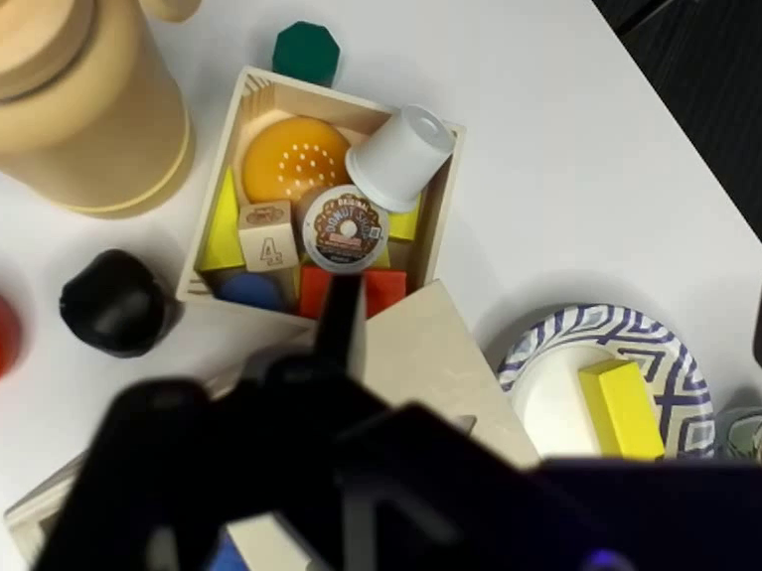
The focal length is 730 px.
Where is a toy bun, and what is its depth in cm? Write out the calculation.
Position in the image: (291, 158)
Edge pixels: (294, 205), (297, 116)
Size in the image = √((297 - 294)² + (205 - 116)²) = 89 px
True size ≈ 5.4 cm
Distance from the camera = focal length · true size / size in the image = 730 · 5.4 / 89 = 44.3 cm
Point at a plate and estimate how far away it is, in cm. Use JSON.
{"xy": [684, 387], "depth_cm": 47.2}
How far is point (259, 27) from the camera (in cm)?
46.6
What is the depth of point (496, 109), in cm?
49.7
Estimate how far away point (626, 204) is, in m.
0.508
